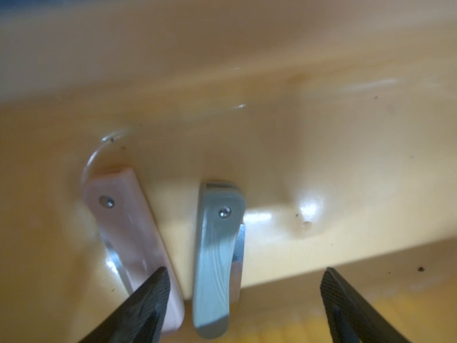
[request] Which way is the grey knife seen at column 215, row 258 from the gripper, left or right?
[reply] left
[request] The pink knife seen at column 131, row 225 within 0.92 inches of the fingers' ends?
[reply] no
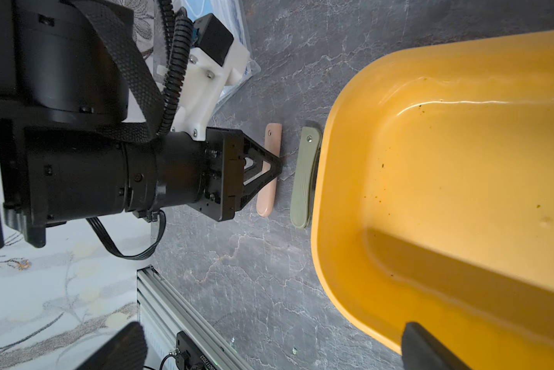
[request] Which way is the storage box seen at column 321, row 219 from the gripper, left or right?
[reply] right
